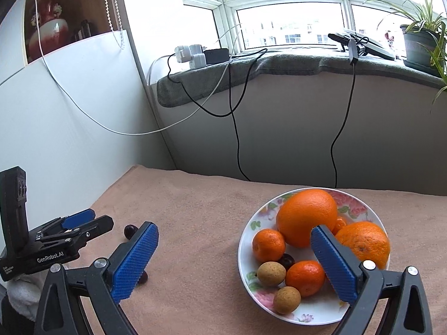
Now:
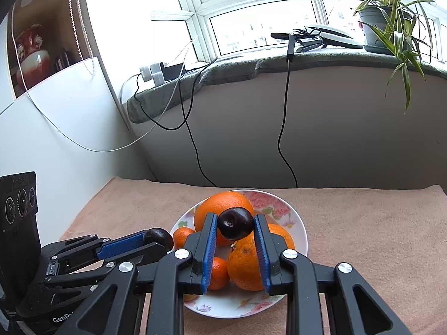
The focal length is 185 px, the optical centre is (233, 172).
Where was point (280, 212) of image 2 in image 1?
[356, 211]
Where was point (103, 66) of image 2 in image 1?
[132, 40]
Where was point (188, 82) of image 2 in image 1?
[240, 68]
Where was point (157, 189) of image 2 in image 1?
[198, 182]
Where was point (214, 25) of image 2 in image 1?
[240, 18]
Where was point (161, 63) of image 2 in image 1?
[200, 45]
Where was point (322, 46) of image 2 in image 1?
[364, 54]
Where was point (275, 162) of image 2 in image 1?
[321, 161]
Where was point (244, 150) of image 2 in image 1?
[292, 147]
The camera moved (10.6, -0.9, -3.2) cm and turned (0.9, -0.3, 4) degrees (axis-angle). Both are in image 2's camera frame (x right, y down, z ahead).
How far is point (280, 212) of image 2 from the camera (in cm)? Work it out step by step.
Same point in image 1: (356, 211)
Lens distortion: too large to triangulate
Estimated depth: about 22.9 cm
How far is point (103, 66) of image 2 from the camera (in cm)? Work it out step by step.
Same point in image 1: (132, 40)
Lens distortion: too large to triangulate
Estimated depth: about 40.8 cm
